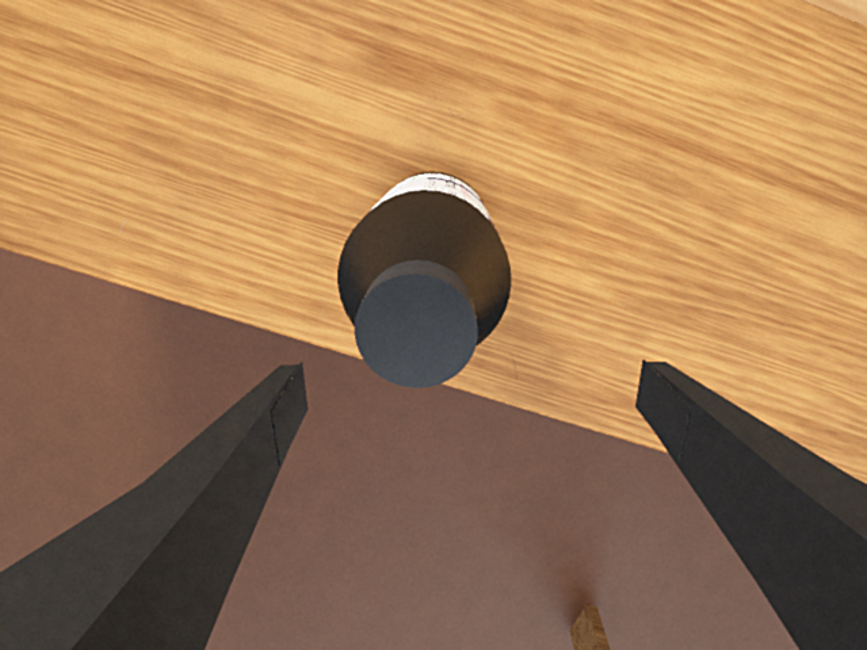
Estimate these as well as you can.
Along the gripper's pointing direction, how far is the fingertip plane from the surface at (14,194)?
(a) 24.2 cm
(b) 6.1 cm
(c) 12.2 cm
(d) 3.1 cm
(c) 12.2 cm
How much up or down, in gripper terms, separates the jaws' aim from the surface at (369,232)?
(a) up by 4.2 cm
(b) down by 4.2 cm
(a) up by 4.2 cm
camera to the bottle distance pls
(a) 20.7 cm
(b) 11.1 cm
(b) 11.1 cm
